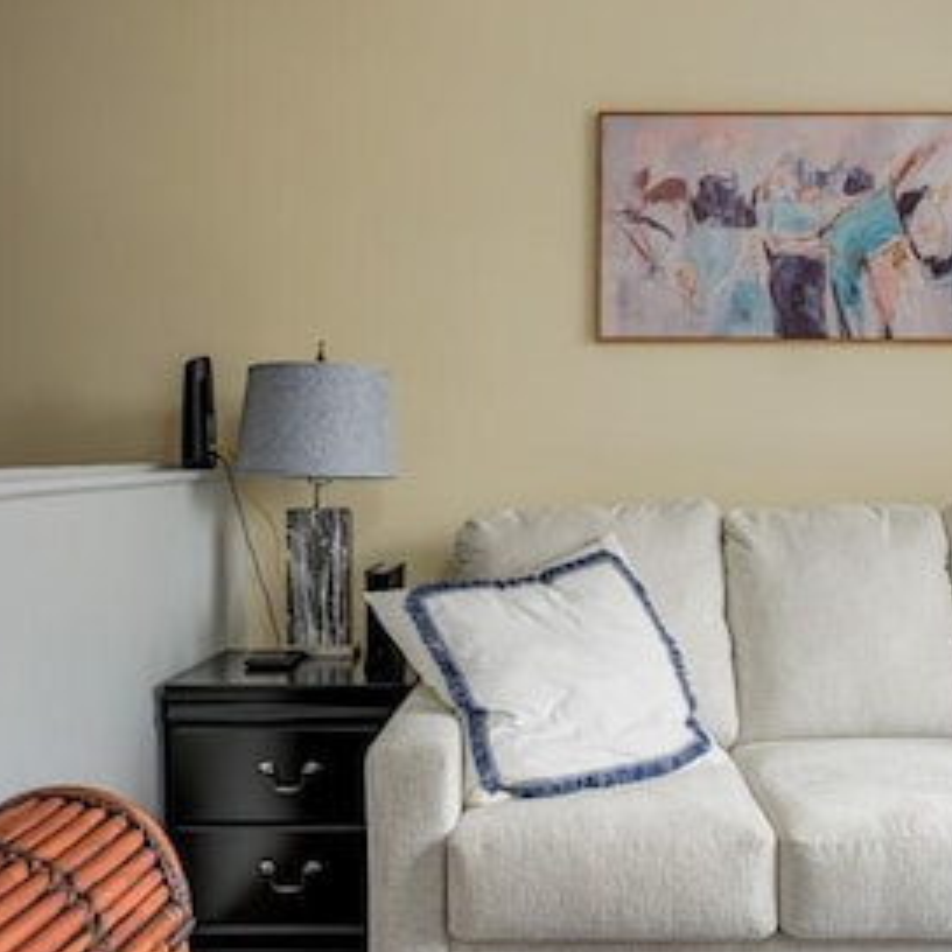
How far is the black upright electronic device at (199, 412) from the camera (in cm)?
332.2
